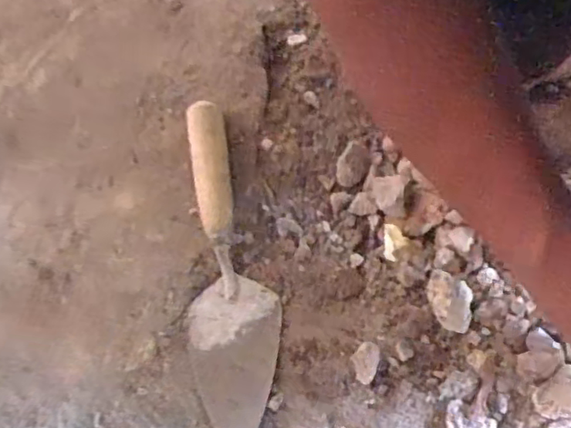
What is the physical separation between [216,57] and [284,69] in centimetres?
6.7

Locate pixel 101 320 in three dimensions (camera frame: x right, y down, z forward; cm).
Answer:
(-15.9, 9.6, 56.9)

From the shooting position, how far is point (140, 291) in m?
0.574

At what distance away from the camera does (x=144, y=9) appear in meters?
0.691

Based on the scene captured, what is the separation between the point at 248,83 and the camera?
62.2cm

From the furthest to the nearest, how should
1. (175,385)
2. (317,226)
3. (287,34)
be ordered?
1. (287,34)
2. (317,226)
3. (175,385)

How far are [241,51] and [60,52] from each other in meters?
0.202

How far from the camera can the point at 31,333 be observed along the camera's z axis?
0.574 metres

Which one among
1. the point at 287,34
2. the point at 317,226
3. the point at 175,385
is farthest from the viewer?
the point at 287,34

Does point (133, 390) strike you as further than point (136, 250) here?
No

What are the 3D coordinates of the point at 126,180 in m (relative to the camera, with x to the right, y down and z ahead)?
(-0.148, -0.030, 0.627)

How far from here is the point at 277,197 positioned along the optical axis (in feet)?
1.952

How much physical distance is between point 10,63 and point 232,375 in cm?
41.6

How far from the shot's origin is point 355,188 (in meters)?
0.584

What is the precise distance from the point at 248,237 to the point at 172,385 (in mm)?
151

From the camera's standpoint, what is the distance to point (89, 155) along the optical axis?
637 mm

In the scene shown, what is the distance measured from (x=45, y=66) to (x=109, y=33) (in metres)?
0.075

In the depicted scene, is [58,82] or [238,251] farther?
[58,82]

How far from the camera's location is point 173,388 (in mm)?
526

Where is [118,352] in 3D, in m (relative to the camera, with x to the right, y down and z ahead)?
(-0.141, 0.120, 0.548)

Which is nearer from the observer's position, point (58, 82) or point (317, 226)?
point (317, 226)

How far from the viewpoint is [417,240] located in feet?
1.764

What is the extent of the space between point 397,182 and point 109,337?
11.27 inches
